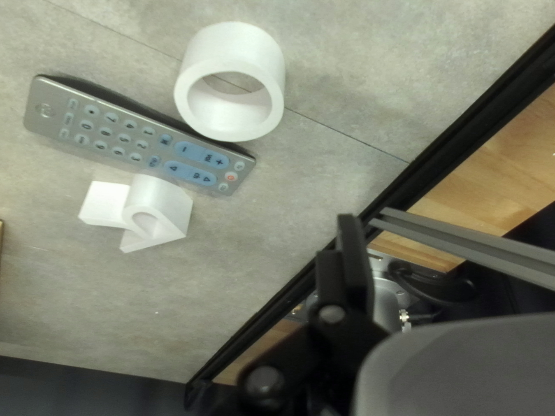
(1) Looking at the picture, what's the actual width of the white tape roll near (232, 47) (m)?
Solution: ~0.061 metres
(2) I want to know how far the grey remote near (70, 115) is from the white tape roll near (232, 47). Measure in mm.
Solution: ~123 millimetres
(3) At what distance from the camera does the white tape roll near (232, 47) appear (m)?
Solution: ~0.254 metres
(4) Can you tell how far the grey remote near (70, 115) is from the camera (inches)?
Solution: ~11.4 inches
